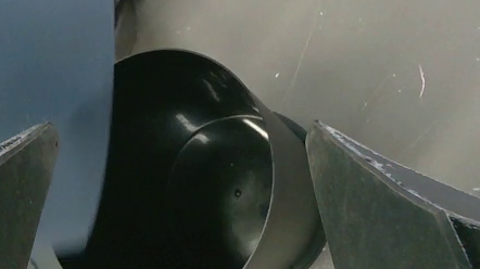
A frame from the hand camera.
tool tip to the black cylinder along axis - 136 millimetres
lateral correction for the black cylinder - right
